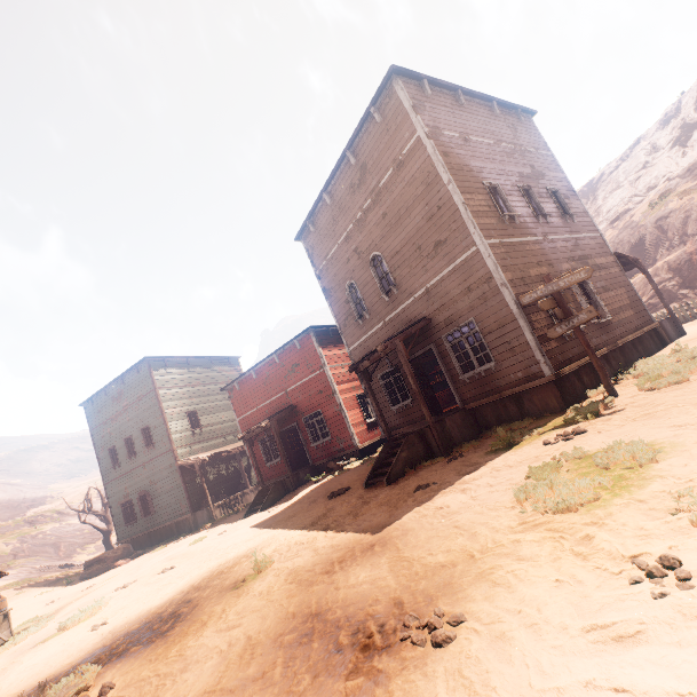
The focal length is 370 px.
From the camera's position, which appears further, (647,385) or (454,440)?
(454,440)

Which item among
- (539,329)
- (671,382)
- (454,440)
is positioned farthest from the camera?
(454,440)

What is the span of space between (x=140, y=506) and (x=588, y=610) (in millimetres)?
27747

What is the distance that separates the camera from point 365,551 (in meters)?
5.41

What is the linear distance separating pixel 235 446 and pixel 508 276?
20087 millimetres

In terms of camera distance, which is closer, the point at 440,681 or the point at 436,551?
the point at 440,681

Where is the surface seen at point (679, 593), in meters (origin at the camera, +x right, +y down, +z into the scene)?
(2.07, 1.53, 2.23)

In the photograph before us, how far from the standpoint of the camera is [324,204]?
15.7 meters

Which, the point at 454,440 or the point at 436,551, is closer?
the point at 436,551

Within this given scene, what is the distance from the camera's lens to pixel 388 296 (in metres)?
13.6

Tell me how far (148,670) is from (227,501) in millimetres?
19244

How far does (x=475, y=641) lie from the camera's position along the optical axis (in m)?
2.61

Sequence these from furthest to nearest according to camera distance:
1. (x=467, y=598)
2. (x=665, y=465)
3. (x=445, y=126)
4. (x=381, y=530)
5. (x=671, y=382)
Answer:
(x=445, y=126), (x=671, y=382), (x=381, y=530), (x=665, y=465), (x=467, y=598)

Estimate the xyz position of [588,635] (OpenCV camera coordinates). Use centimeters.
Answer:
(150, 179, 224)

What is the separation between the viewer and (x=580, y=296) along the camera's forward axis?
11513 millimetres

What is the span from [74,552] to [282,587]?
4474 cm

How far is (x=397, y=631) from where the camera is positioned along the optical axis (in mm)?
3153

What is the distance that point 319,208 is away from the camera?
16000 mm

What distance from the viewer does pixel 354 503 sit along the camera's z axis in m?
9.16

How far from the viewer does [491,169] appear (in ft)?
39.7

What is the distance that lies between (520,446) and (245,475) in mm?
20169

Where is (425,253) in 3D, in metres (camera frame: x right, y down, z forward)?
(2.48, -3.06, 11.79)

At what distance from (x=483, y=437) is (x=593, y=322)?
5135 mm
